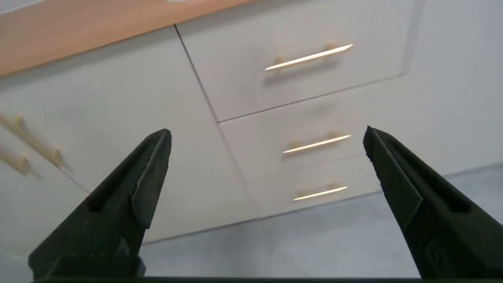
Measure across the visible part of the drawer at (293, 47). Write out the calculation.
True size ~ 37.7 cm
Opposite edges: (197, 72), (410, 17)
Size in pixels = sqrt((410 - 197)**2 + (72 - 17)**2) = 220 px
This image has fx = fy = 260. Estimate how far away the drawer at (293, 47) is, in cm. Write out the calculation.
Depth = focal length * true size / size in pixels = 260 * 37.7 / 220 = 44.6 cm
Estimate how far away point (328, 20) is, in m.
0.42
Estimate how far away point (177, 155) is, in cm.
59.5
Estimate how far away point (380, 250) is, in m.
0.79
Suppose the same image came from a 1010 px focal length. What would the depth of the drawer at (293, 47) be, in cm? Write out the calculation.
Depth = focal length * true size / size in pixels = 1010 * 37.7 / 220 = 173.1 cm
